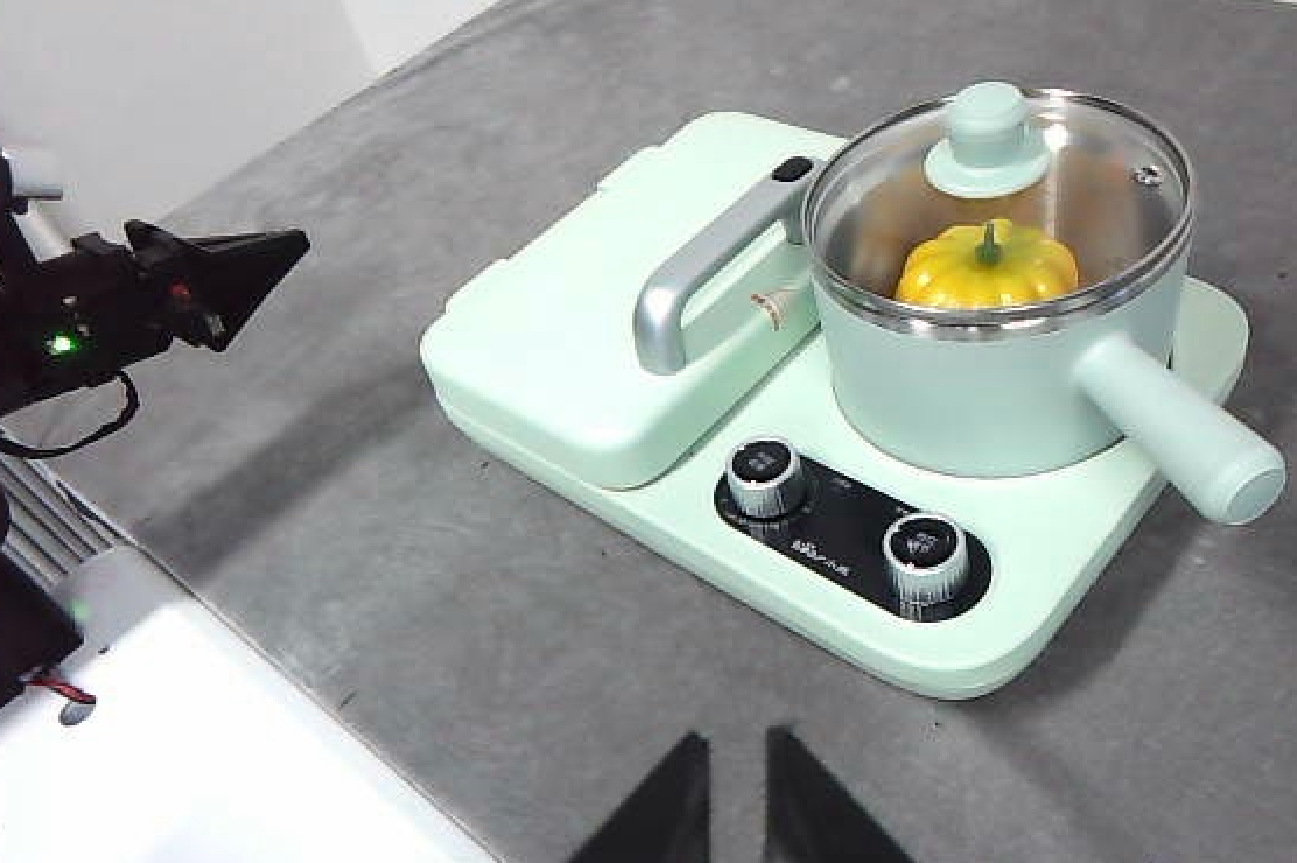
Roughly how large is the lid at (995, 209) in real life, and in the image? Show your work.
Real size ≈ 15.7 cm
Opposite edges: (803, 209), (1190, 209)
Size in pixels = 1190 - 803 = 387 px
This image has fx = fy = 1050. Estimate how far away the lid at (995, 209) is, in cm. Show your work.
Depth = focal length × real size / size in pixels = 1050 × 15.7 / 387 = 42.6 cm
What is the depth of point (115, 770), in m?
0.514
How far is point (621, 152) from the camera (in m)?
0.808
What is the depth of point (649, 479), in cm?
49.0
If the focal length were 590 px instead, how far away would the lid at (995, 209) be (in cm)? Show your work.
Depth = focal length × real size / size in pixels = 590 × 15.7 / 387 = 23.9 cm
